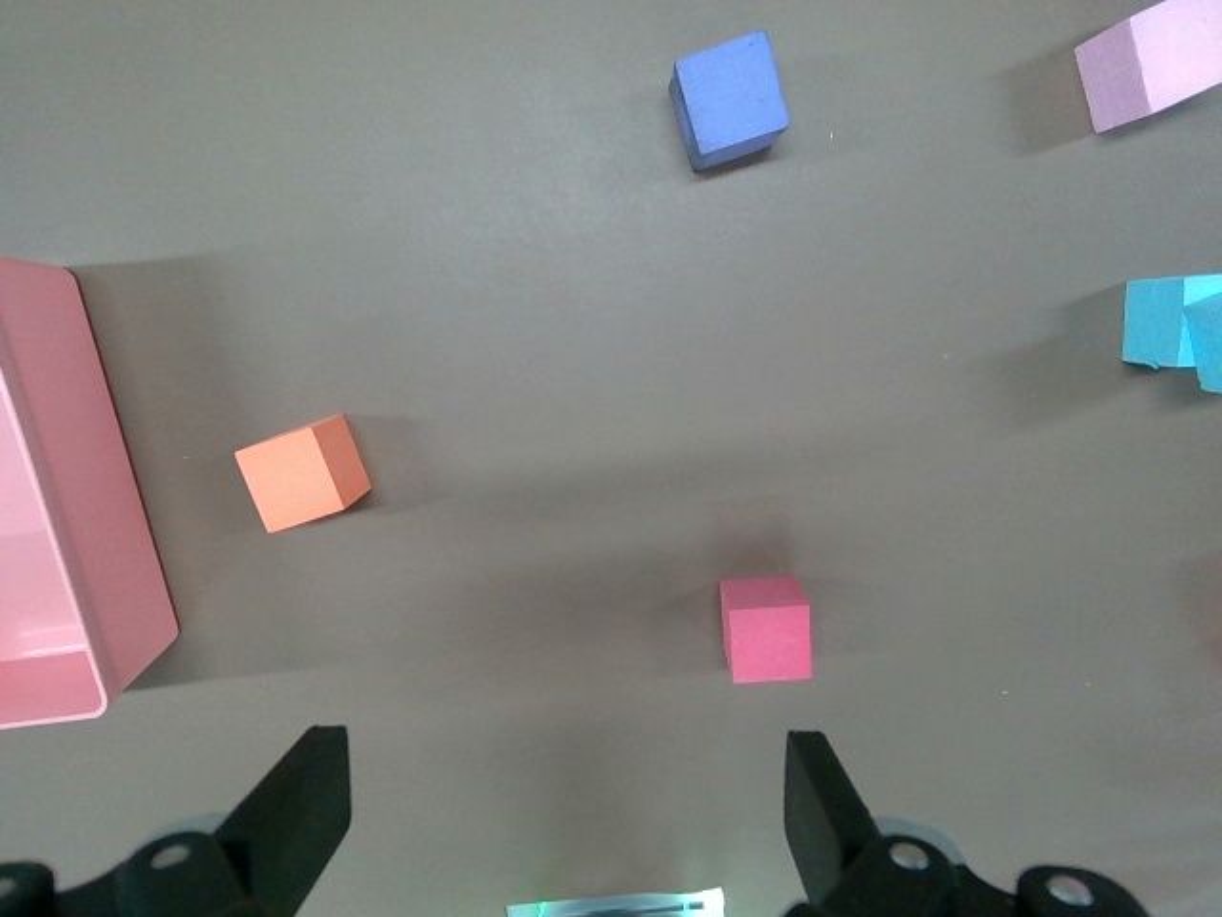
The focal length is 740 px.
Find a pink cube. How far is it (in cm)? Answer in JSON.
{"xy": [766, 612], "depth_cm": 52.7}
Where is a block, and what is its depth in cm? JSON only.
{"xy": [302, 476], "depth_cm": 51.4}
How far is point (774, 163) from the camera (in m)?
0.52
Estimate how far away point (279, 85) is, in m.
0.51
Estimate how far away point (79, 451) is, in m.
0.52
